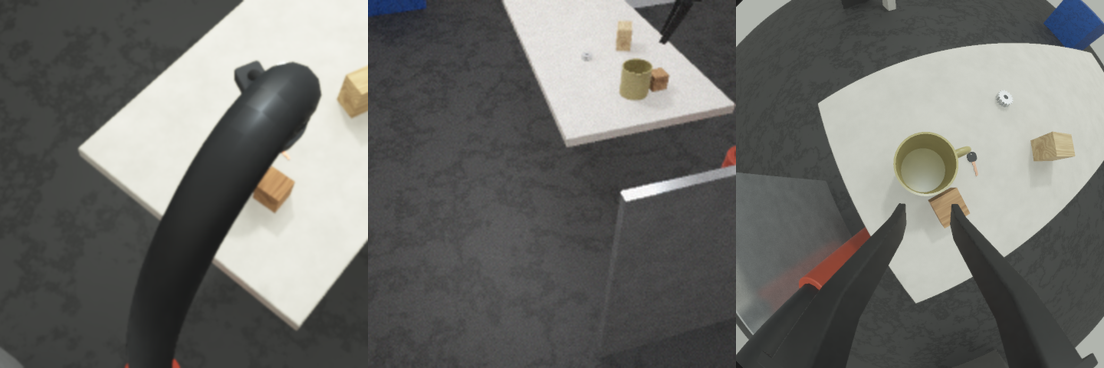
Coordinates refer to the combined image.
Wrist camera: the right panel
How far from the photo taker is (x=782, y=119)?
89.2cm

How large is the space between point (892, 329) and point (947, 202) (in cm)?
126.3

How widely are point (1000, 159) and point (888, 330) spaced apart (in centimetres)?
135.8

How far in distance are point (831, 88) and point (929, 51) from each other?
764mm

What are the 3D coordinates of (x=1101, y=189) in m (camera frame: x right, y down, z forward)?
(1.941, 0.055, 0.969)

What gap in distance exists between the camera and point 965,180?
0.303m

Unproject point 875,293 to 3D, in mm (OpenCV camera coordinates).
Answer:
(-302, 715, 887)

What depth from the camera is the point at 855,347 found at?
860 mm

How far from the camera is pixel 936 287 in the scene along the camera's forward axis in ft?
0.970

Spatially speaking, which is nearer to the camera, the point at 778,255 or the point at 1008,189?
the point at 1008,189

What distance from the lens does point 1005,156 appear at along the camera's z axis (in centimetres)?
30.7

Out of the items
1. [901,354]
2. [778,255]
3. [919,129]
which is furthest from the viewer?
[901,354]

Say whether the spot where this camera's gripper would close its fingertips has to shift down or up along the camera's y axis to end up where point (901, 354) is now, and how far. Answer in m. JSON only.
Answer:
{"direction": "down", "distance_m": 1.471}

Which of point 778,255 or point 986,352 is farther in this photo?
point 986,352

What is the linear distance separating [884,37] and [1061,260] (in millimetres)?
2413

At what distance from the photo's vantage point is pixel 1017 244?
30.3cm

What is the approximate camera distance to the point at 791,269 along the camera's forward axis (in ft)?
1.172

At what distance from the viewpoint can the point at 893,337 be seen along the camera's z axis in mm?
877

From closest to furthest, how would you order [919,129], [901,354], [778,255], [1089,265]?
1. [919,129]
2. [778,255]
3. [901,354]
4. [1089,265]

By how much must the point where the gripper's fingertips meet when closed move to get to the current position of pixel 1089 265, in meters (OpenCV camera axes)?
(1.893, 0.917, 0.819)

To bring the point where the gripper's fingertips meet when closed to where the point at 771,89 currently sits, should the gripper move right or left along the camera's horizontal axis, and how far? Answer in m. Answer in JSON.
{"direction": "left", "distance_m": 1.408}

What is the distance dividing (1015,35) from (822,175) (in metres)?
2.175

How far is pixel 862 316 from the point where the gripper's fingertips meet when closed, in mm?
1281

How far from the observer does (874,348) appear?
86.6cm

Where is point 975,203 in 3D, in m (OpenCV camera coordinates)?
(0.107, 0.038, 0.302)

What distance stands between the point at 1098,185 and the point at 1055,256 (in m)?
0.967
